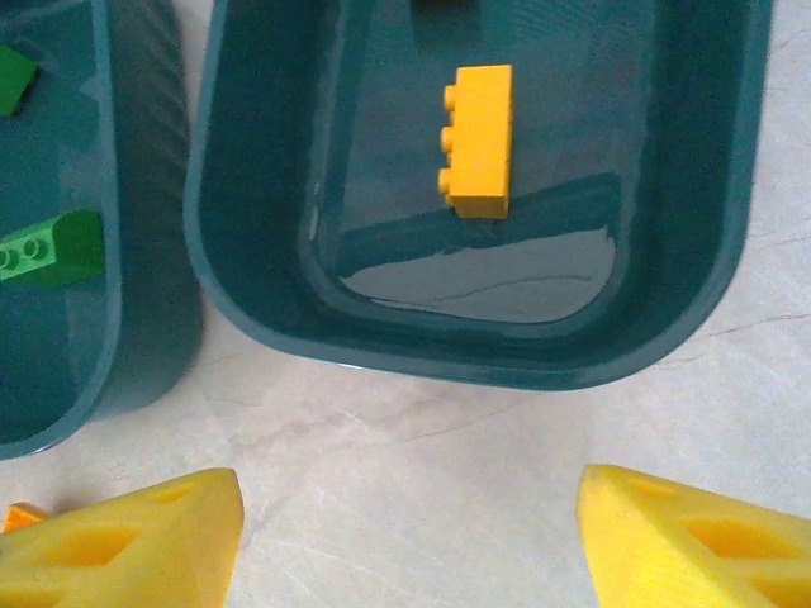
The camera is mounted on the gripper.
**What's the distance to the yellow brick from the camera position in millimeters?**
180 mm

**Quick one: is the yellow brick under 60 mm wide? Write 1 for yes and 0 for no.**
1

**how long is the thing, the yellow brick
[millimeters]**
56 mm

